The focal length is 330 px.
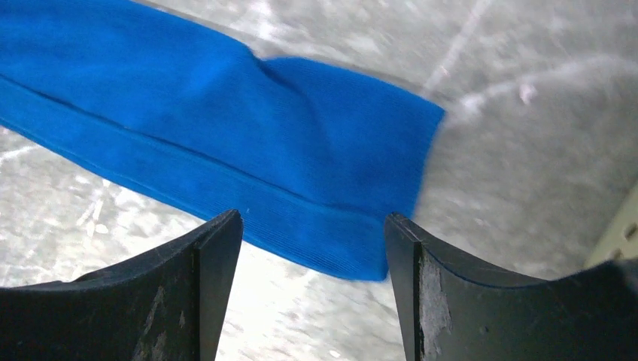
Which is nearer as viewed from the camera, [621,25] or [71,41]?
[621,25]

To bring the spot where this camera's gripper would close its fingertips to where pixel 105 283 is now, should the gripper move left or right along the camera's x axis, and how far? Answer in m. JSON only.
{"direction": "left", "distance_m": 0.040}

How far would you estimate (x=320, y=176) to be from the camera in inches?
8.34

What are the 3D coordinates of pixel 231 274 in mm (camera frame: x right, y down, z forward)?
(-38, 39, 132)

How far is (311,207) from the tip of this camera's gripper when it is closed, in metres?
0.06

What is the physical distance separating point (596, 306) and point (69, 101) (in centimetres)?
31.9

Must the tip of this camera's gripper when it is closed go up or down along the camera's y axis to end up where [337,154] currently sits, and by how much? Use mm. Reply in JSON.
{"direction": "up", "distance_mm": 34}

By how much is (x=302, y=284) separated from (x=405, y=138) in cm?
11.8

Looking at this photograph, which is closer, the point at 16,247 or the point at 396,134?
the point at 396,134

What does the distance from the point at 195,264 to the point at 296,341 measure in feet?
0.50

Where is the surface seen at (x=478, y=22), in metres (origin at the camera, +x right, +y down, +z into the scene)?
(0.094, -0.096, 0.197)

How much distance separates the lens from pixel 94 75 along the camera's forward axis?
245mm

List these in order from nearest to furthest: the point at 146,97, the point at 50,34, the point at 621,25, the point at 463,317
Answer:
the point at 463,317
the point at 621,25
the point at 146,97
the point at 50,34

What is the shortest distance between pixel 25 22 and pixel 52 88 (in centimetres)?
6.5

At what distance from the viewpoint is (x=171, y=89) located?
0.759ft

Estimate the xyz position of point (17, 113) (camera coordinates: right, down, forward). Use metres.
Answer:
(-0.243, -0.051, 0.255)

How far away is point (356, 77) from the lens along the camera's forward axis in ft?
0.68

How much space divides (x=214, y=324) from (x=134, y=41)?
0.23 metres

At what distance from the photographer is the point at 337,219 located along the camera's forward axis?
0.21 metres

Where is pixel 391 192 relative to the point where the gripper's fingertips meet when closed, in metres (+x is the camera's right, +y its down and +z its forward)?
(0.047, -0.010, 0.054)

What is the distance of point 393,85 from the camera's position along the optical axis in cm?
20.5

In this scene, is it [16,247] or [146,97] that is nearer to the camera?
[146,97]

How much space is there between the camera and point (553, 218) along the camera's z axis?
0.621 feet

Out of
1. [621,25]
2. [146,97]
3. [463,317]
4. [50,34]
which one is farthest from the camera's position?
[50,34]

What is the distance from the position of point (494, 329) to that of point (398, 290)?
6.6 cm

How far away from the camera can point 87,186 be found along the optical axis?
25.7cm

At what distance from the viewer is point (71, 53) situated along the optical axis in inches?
9.95
